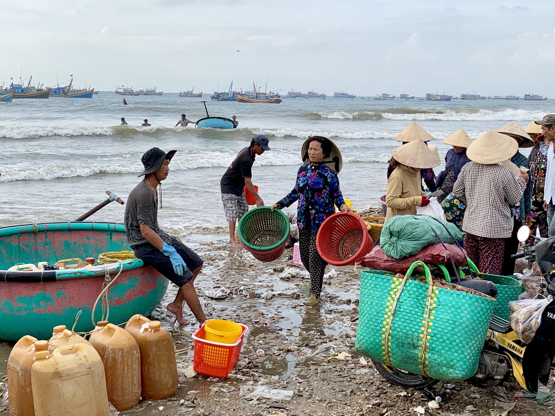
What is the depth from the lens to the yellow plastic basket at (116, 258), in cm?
557.0
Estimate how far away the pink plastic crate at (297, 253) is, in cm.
753.9
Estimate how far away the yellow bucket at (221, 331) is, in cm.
444.1
